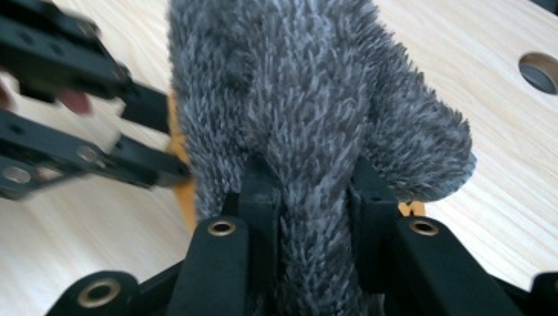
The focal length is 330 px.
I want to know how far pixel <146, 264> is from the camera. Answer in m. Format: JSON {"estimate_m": 0.207}
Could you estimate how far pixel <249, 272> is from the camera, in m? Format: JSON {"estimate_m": 0.062}
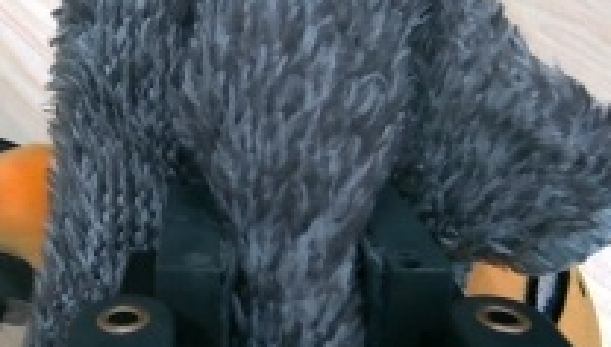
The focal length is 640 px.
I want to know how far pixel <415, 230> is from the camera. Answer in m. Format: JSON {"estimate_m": 0.083}
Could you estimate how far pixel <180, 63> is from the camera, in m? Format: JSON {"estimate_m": 0.085}
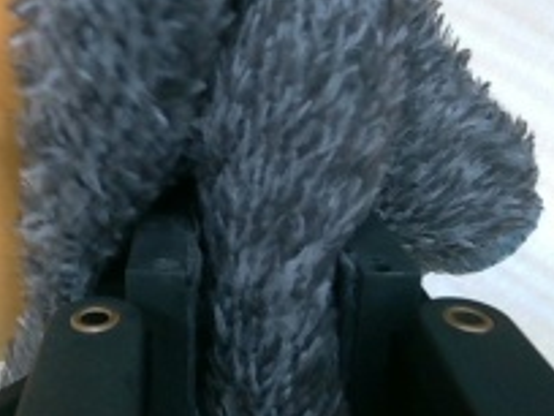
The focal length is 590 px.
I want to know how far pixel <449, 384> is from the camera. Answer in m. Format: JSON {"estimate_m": 0.064}
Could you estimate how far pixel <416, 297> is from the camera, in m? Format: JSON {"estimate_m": 0.077}
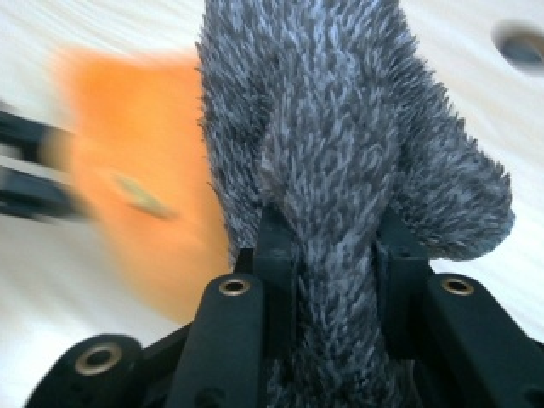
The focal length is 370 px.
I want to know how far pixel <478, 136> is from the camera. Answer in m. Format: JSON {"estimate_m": 0.245}
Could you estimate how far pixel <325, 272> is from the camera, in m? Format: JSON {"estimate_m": 0.076}
